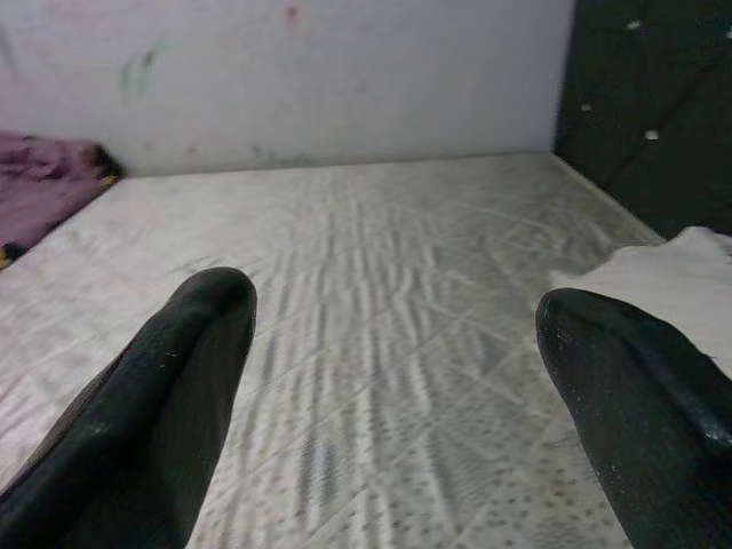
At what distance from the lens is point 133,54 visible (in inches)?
47.65

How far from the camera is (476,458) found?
0.510 m

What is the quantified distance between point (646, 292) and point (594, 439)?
1.802ft

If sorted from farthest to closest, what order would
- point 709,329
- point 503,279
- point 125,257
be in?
point 125,257
point 503,279
point 709,329

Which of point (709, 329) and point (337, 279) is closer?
point (709, 329)

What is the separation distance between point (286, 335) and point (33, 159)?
1024 mm

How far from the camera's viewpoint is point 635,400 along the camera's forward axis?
0.233ft

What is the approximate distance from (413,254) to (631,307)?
809 millimetres

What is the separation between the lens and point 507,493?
0.474 meters

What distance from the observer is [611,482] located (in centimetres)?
7.9

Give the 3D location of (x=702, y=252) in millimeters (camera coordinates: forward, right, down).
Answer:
(566, 413, -24)

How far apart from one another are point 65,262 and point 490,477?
35.53 inches

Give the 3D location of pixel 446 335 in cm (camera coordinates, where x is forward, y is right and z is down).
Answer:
(68.6, 11.8, 9.4)

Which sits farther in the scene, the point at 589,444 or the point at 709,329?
the point at 709,329

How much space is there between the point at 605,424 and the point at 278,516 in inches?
18.08

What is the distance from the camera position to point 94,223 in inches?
43.05

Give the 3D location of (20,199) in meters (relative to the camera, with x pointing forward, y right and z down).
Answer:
(1.149, -0.857, -0.179)

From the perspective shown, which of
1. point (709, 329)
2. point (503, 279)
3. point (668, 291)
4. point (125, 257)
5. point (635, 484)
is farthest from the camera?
point (125, 257)

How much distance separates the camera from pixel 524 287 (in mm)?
784

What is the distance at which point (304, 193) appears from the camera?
117.9 centimetres

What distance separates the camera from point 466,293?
77.5 cm

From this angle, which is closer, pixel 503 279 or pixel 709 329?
pixel 709 329

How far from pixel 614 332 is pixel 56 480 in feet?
0.269
